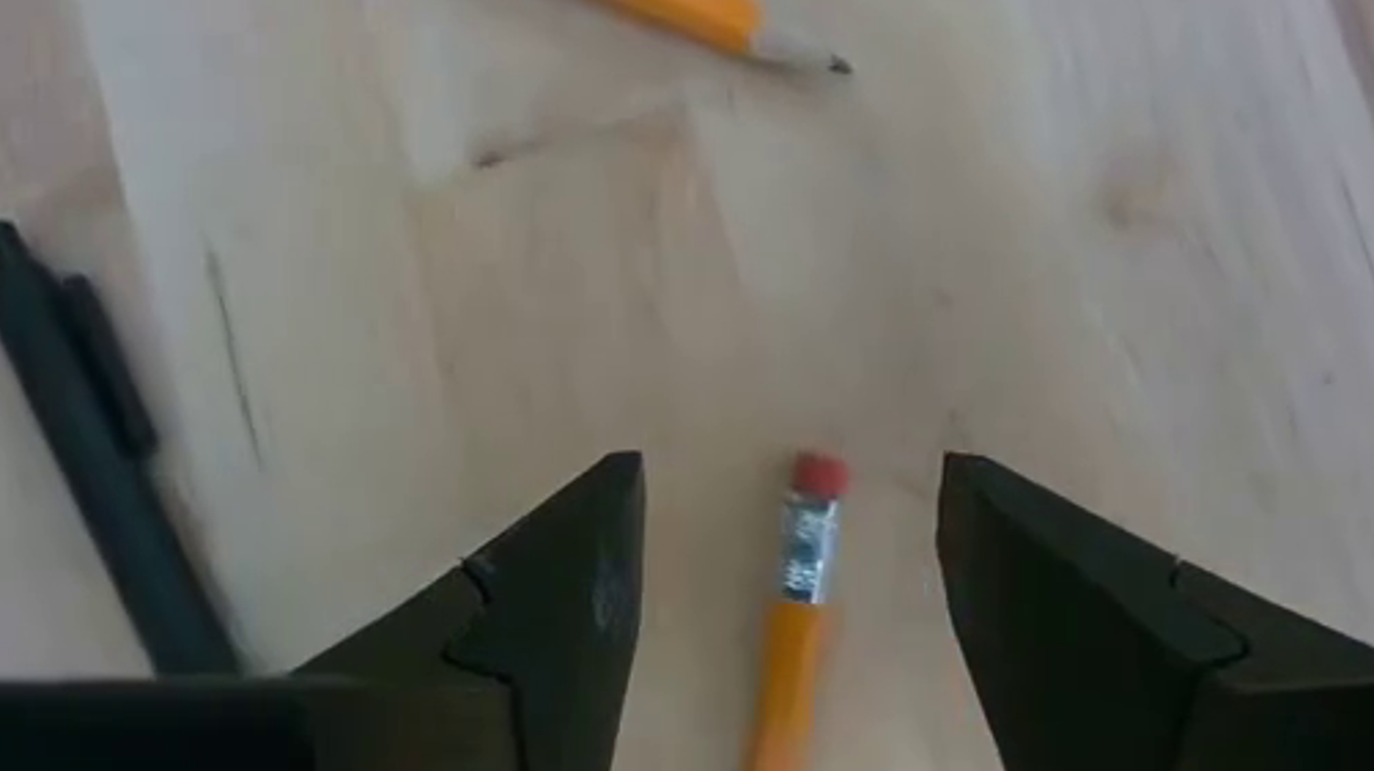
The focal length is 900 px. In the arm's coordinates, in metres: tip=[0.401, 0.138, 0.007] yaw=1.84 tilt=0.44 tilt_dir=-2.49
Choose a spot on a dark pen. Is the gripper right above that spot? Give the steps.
Dark pen: pixel (86, 451)
Spot straight below the gripper: (816, 484)
Error right in the image ≈ -0.108 m
Error up in the image ≈ 0.004 m
Image right, in the arm's axes = (cos(yaw), sin(yaw)) = (cos(1.84), sin(1.84)) = (-0.266, 0.964)
Image up, in the arm's axes = (-sin(yaw), cos(yaw)) = (-0.964, -0.266)
Move = error right · image right + error up · image up = -0.108 · (-0.266, 0.964) + 0.004 · (-0.964, -0.266) = (0.025, -0.105) m
Target = tip + move = (0.401, 0.138) + (0.025, -0.105) = (0.426, 0.033) m
Distance to move = √(0.025² + (-0.105)²) = 0.108 m
Lined up (within 0.02 m)? 0.108 ≥ 0.02, so no
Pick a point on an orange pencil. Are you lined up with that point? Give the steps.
Orange pencil: pixel (785, 640)
Spot straight below the gripper: (816, 484)
Error right in the image ≈ -0.004 m
Error up in the image ≈ -0.021 m
Image right, in the arm's axes = (cos(yaw), sin(yaw)) = (cos(1.84), sin(1.84)) = (-0.266, 0.964)
Image up, in the arm's axes = (-sin(yaw), cos(yaw)) = (-0.964, -0.266)
Move = error right · image right + error up · image up = -0.004 · (-0.266, 0.964) + (-0.021) · (-0.964, -0.266) = (0.021, 0.002) m
Target = tip + move = (0.401, 0.138) + (0.021, 0.002) = (0.422, 0.140) m
Distance to move = √(0.021² + 0.002²) = 0.021 m
Lined up (within 0.02 m)? 0.021 ≥ 0.02, so no
